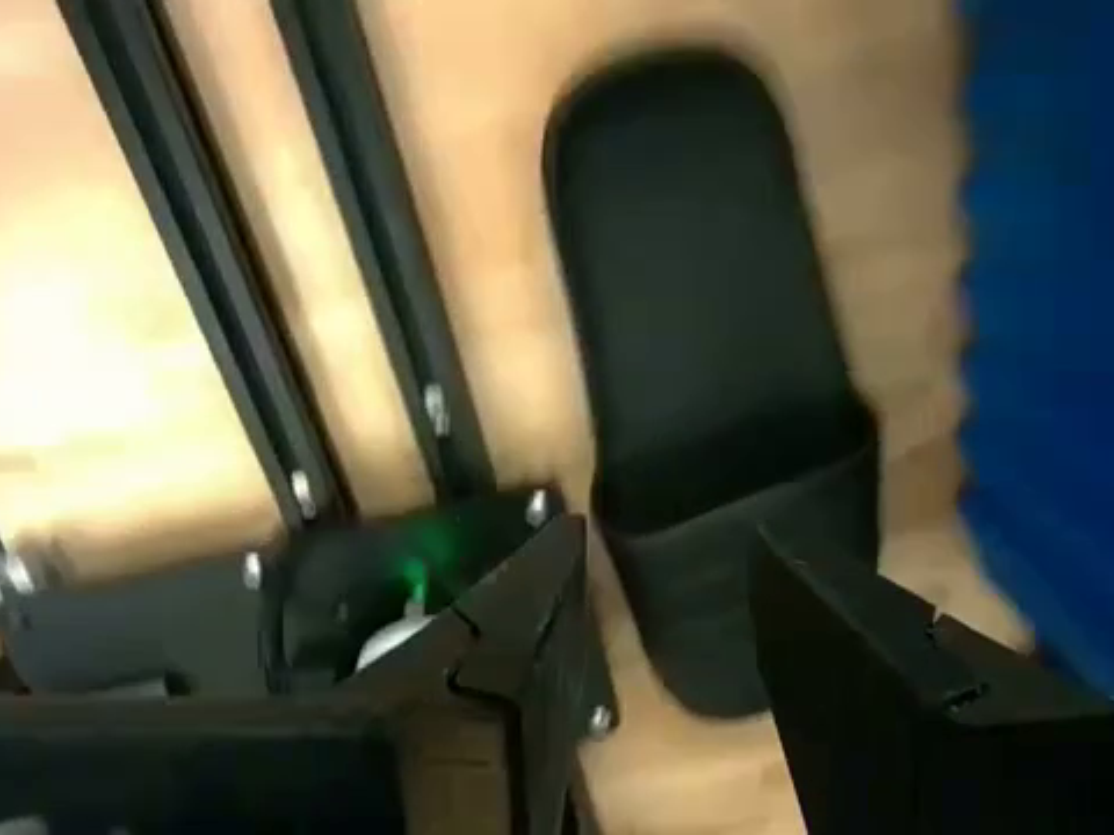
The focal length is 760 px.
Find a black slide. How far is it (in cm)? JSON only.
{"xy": [734, 425], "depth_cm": 26.0}
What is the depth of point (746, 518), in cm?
23.3
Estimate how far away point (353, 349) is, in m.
0.260
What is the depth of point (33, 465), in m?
0.268
